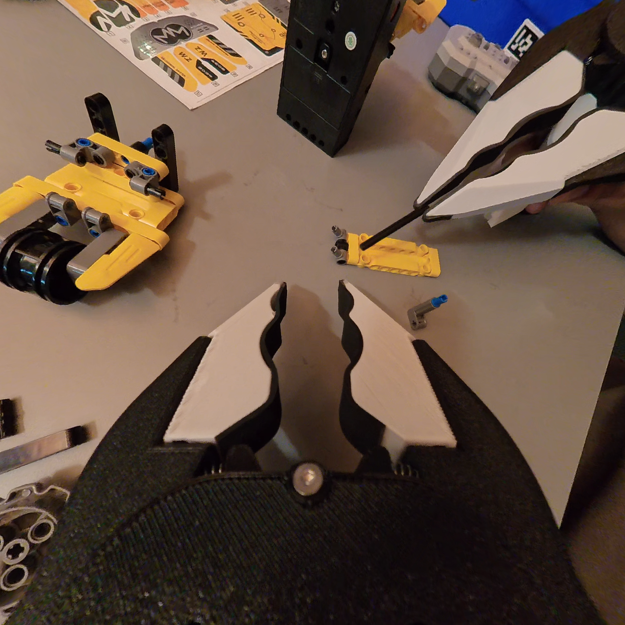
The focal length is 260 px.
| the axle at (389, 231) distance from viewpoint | 0.16 meters |
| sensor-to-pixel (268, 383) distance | 0.08 meters |
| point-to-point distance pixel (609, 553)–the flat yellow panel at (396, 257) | 0.22 meters |
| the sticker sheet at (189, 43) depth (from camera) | 0.21 meters |
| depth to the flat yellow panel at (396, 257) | 0.19 meters |
